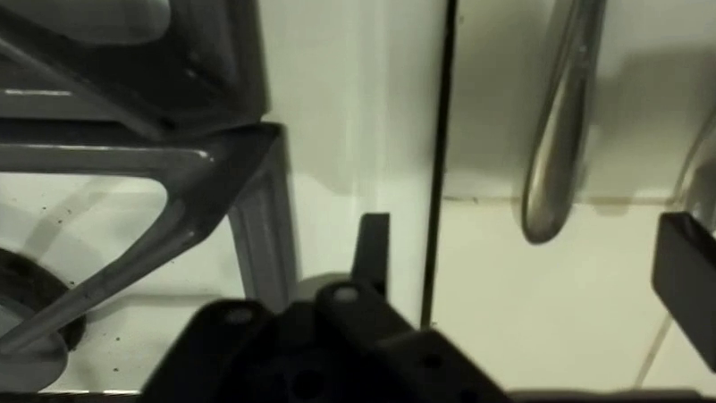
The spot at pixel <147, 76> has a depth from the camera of 15.4 cm.
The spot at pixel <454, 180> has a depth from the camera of 18.4 cm.
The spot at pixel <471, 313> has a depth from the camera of 22.7 cm.
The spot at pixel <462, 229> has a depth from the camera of 19.8 cm.
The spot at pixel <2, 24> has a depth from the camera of 13.5 cm.
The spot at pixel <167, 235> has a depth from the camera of 18.0 cm.
